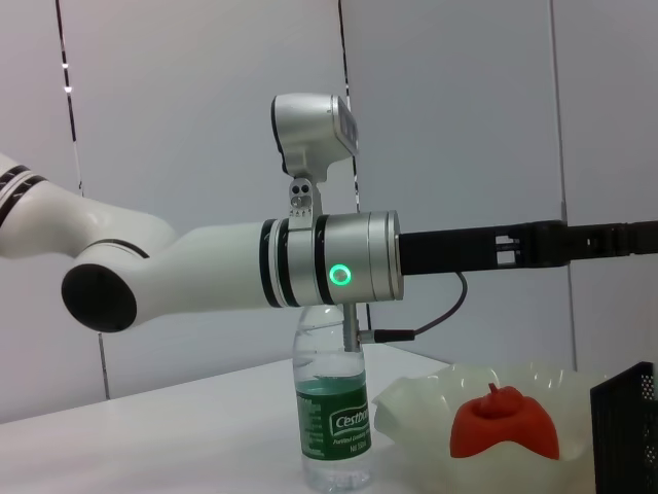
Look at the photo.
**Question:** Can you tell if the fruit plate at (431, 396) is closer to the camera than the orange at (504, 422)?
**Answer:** Nope.

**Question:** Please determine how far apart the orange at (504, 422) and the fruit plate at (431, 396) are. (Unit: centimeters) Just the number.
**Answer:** 12.6

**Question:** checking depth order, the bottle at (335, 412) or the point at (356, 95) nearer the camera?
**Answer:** bottle at (335, 412)

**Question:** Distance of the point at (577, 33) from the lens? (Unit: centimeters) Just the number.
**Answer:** 61.3

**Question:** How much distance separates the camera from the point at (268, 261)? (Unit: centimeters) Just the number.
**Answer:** 42.1

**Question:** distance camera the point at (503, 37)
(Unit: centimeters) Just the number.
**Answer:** 70.3

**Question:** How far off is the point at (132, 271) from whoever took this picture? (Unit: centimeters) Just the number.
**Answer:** 44.2

